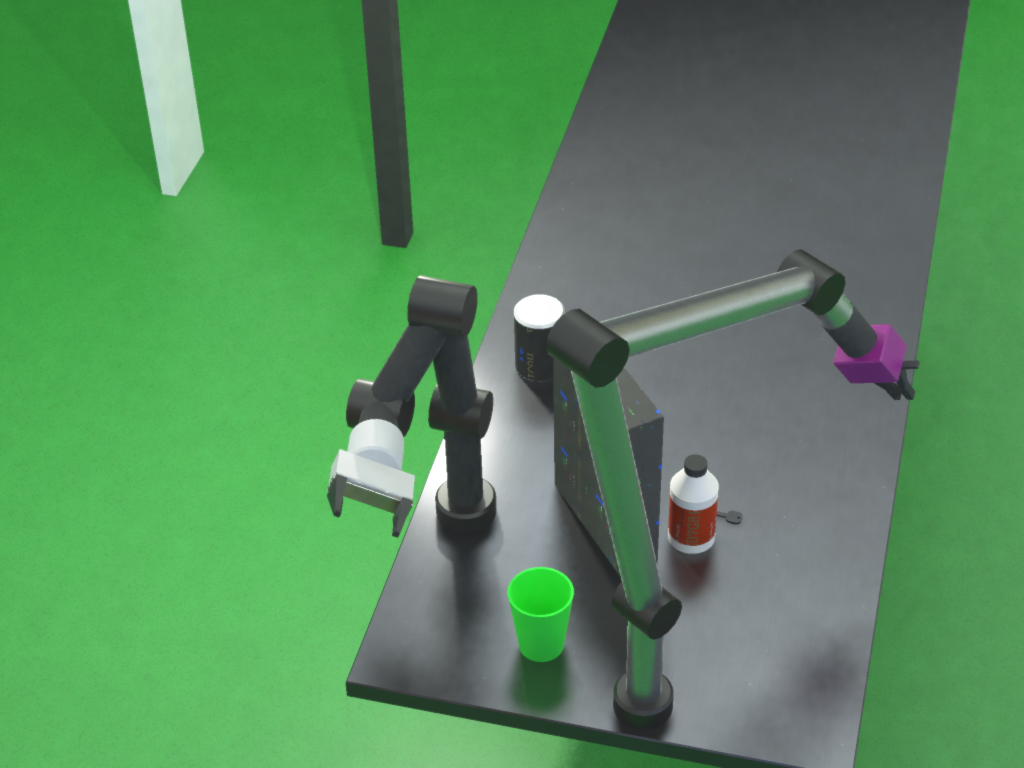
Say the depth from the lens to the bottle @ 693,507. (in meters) 2.54 m
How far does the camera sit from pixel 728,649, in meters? 2.48 m
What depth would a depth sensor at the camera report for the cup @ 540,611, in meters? 2.49 m
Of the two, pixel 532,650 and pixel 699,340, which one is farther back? Pixel 699,340
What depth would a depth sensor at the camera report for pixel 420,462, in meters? 3.64 m
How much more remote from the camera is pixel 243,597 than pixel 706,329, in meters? 1.33 m
